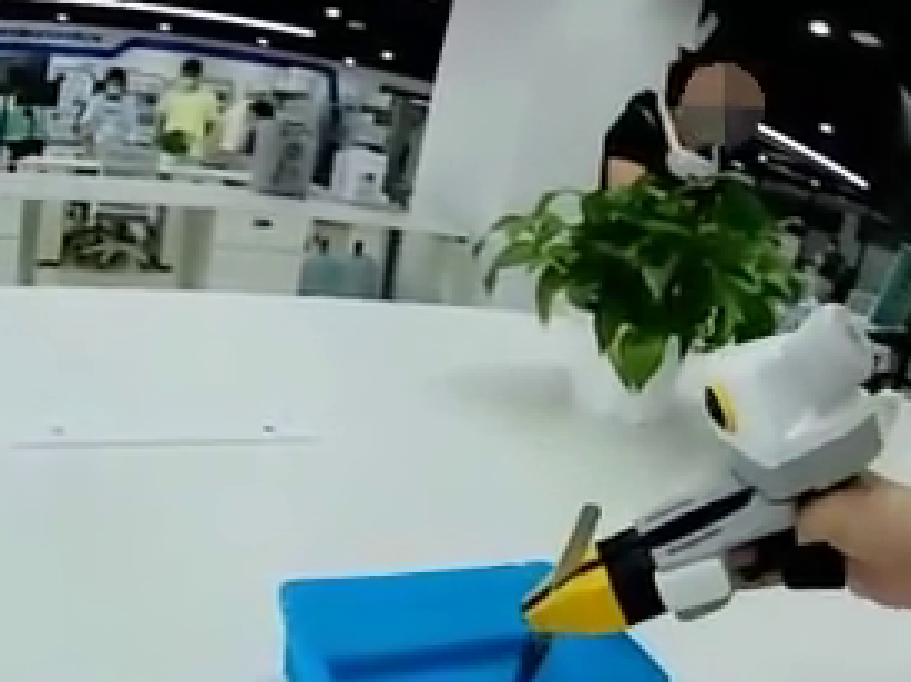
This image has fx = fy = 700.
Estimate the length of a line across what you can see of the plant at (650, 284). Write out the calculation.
Actual span ≈ 20.6 cm
Edges: (612, 192), (679, 351)
Apparent span = √((679 - 612)² + (351 - 192)²) = 173 px
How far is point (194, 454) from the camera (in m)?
0.564
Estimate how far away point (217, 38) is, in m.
4.733
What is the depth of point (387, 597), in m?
0.360
